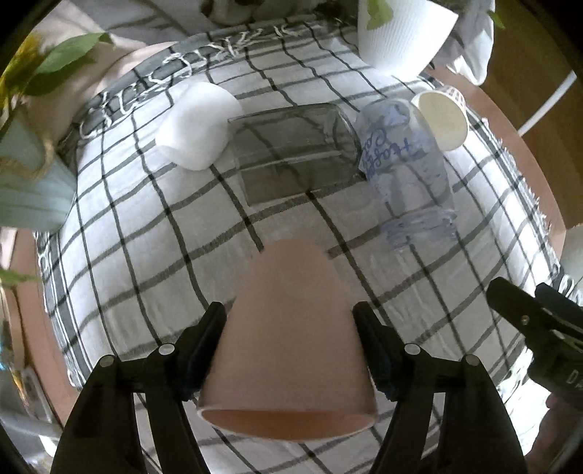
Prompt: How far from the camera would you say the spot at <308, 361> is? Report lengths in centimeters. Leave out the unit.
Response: 7.3

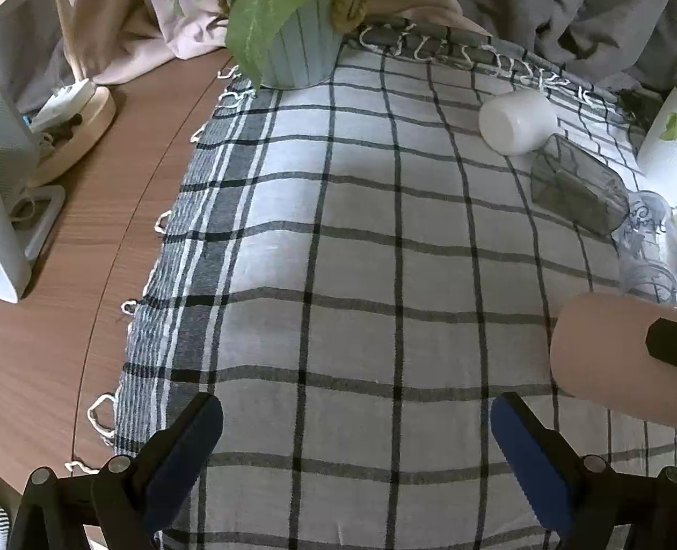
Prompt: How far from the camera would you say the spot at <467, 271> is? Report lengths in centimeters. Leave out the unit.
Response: 23.3

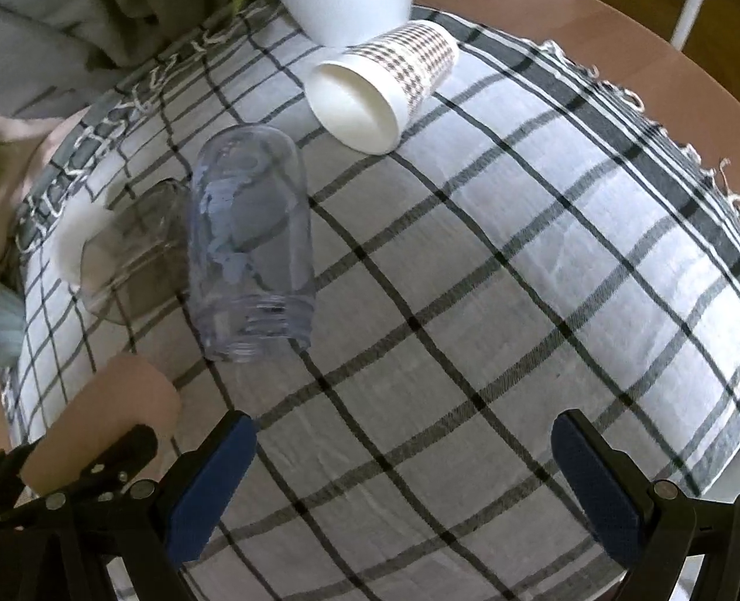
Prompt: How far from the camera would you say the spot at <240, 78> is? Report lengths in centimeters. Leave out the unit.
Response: 29.5

